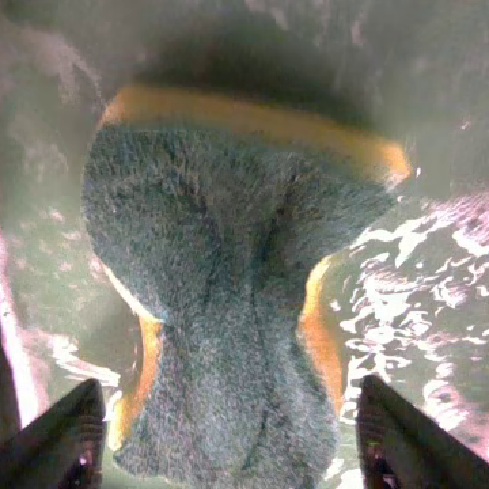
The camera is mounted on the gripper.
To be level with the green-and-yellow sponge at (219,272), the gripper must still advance 1 cm.
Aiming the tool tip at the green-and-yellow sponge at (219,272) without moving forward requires 0 cm to the left and 3 cm up.
